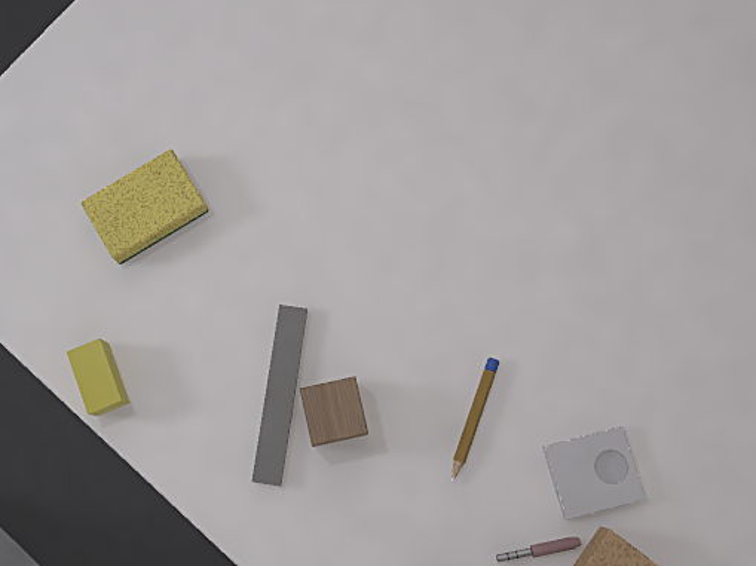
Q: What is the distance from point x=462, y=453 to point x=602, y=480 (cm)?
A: roughly 12 cm
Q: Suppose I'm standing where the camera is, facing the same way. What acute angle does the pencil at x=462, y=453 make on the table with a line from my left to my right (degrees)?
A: roughly 70 deg
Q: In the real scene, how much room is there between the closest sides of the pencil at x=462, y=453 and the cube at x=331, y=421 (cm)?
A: roughly 8 cm
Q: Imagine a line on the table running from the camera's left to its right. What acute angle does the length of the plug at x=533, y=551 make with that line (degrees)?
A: roughly 12 deg
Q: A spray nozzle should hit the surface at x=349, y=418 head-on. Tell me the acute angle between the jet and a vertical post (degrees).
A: roughly 0 deg
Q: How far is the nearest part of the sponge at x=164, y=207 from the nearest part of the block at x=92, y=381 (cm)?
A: roughly 7 cm
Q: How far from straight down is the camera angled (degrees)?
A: roughly 10 deg
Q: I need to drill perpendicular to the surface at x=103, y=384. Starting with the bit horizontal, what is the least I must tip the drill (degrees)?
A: roughly 90 deg
